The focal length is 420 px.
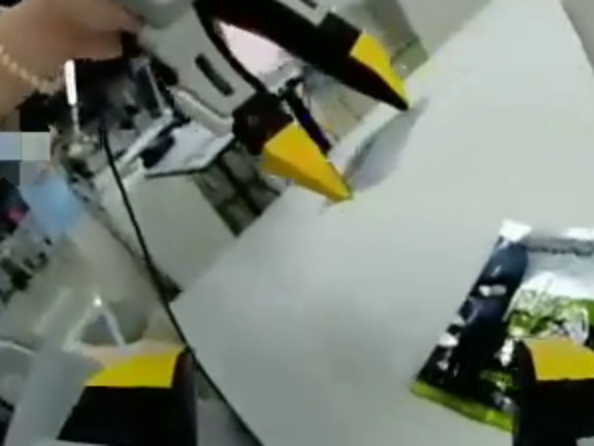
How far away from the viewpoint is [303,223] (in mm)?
575

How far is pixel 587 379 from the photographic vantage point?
0.077 metres

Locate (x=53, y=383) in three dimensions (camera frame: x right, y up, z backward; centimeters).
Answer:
(-18.4, -12.4, -26.5)

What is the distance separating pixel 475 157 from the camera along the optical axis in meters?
0.439

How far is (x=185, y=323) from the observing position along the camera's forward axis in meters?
0.551

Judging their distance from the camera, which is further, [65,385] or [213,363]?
[213,363]

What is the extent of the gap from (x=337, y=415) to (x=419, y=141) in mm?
387

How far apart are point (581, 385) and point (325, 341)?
300mm

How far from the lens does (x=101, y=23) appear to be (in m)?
0.204

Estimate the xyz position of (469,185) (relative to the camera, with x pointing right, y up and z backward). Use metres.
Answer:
(0.176, 0.037, -0.409)

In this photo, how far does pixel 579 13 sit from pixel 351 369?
0.288 metres

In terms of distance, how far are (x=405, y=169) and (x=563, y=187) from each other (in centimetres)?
22.7

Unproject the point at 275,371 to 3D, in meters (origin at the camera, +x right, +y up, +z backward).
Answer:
(-0.023, -0.136, -0.373)

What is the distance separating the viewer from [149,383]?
9.6 cm

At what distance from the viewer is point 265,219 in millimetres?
662

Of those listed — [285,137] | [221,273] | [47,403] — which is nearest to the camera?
[285,137]

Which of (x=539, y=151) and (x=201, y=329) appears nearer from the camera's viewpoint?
(x=539, y=151)

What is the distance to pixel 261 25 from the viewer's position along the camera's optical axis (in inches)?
8.67

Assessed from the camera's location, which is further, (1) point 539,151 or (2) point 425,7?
(2) point 425,7

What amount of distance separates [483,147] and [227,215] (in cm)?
158.7

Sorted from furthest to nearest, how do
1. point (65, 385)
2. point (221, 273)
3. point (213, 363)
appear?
point (221, 273), point (213, 363), point (65, 385)

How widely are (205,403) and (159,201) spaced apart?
1619mm

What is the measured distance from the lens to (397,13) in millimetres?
3358
